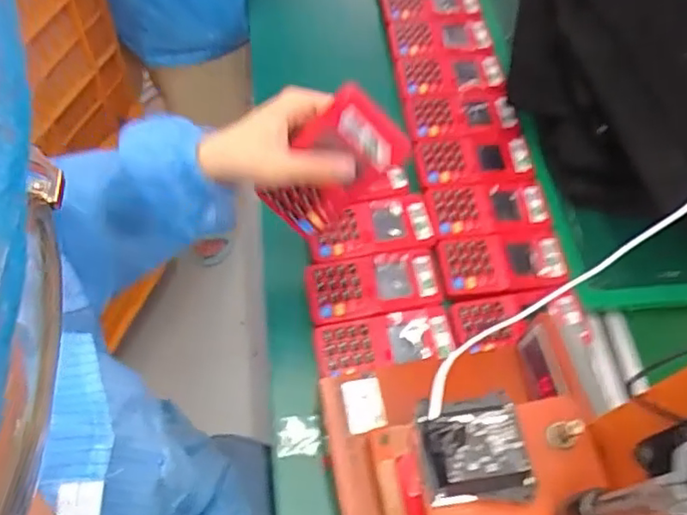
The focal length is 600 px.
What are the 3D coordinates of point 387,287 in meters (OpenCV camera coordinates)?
(0.041, 0.028, 0.558)

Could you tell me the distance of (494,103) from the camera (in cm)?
66.5

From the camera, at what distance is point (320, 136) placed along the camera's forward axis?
401 mm

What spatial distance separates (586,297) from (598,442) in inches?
9.49

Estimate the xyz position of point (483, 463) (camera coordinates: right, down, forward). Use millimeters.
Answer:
(76, 111, 324)

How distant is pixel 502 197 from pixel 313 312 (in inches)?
9.00

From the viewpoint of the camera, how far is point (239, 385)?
1.324m

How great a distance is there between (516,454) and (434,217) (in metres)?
0.312

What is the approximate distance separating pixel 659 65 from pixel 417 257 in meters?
0.288

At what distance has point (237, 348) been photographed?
4.376 ft

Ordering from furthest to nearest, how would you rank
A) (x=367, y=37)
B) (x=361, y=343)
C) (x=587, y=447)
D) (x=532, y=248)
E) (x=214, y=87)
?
(x=214, y=87)
(x=367, y=37)
(x=532, y=248)
(x=361, y=343)
(x=587, y=447)

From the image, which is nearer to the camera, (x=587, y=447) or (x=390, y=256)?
(x=587, y=447)

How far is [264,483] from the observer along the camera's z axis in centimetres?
63.9

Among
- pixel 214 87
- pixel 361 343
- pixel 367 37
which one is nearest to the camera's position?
pixel 361 343

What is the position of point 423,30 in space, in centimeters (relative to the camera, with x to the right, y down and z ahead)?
(9.8, -27.6, 72.9)

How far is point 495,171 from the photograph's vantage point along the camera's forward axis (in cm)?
62.5

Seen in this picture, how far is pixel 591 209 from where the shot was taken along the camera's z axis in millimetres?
605

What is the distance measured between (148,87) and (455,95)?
0.589 meters

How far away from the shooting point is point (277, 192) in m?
0.445

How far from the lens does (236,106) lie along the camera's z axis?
99.7cm

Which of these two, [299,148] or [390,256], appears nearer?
[299,148]

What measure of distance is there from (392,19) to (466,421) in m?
0.544

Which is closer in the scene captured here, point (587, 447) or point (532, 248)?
point (587, 447)
